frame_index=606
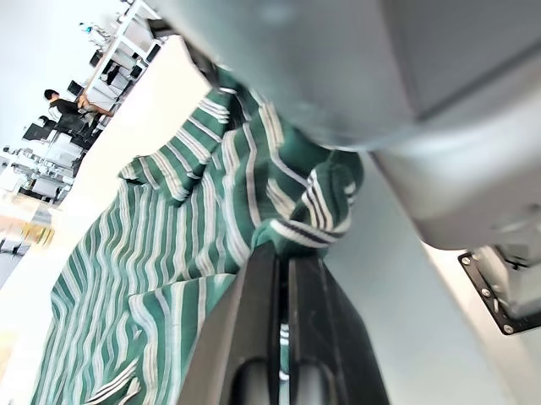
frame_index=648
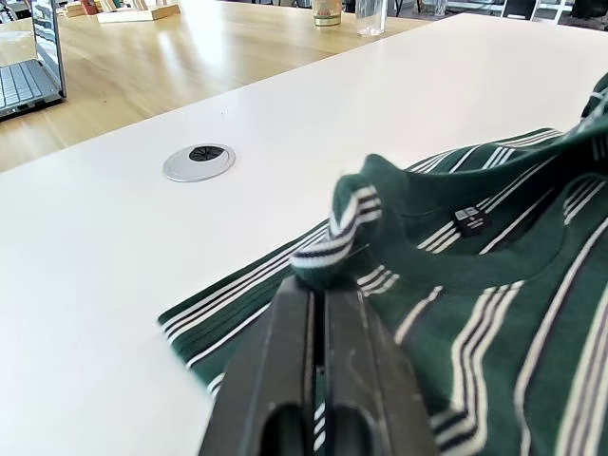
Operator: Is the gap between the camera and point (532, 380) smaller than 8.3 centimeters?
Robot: No.
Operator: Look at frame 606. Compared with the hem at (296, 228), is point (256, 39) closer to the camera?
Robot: Yes.
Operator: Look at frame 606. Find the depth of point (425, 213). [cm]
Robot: 12.9
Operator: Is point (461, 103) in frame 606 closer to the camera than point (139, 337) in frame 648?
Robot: Yes.
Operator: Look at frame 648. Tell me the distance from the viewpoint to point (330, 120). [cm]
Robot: 31.5
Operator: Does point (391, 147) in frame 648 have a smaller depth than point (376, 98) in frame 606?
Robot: No.
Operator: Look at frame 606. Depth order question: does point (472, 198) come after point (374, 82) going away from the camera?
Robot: Yes.
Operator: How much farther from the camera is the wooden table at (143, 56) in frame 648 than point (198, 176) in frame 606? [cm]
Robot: 33.4
